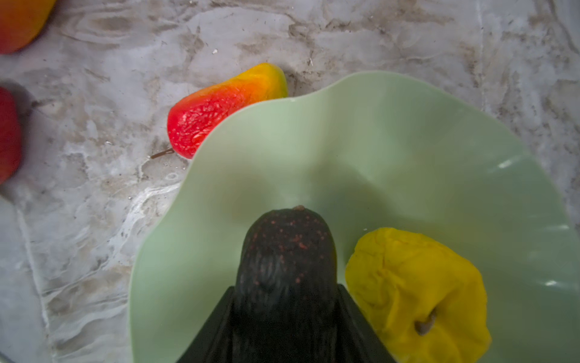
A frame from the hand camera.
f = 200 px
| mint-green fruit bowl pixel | (377, 132) |
